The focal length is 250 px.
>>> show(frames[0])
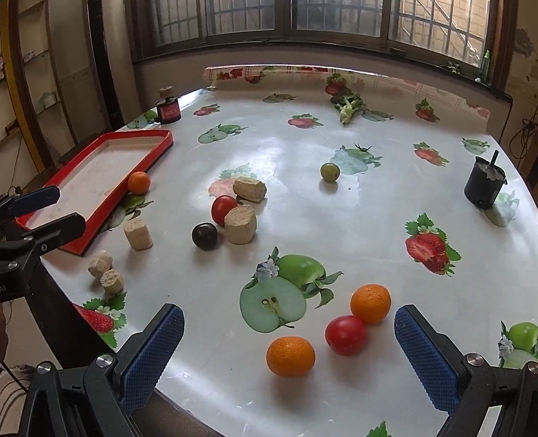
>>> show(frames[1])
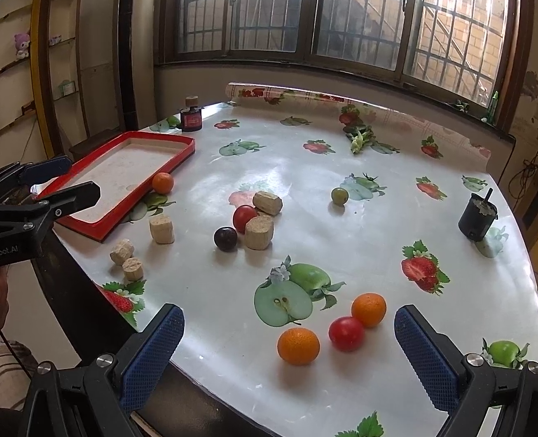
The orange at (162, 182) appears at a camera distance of 0.38 m.
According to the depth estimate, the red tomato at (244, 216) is 0.31 m from the camera.
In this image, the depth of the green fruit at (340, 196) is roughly 0.37 m.
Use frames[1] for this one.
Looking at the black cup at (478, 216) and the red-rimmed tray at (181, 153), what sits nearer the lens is the black cup.
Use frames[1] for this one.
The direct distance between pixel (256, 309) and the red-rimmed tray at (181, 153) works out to 0.34 m.
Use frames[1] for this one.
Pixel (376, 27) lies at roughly 1.16 m from the camera.
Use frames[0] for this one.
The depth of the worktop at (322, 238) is 0.27 m.
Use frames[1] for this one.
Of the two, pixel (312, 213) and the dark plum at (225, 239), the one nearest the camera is the dark plum at (225, 239).
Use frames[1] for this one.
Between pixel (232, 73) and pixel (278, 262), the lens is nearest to pixel (278, 262).
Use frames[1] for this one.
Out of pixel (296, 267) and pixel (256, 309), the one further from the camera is pixel (296, 267).
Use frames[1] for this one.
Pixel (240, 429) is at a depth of 0.14 m.
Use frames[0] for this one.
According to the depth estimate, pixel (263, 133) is 0.47 m from the camera.
